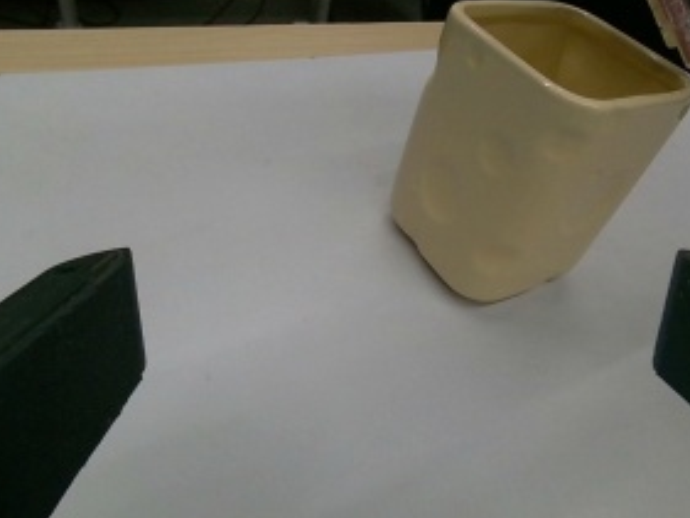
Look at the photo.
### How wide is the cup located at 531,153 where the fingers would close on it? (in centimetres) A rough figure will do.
approximately 10 cm

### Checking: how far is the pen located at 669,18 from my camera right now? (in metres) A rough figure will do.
approximately 0.18 m

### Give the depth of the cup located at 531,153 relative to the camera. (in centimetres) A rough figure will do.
approximately 19 cm

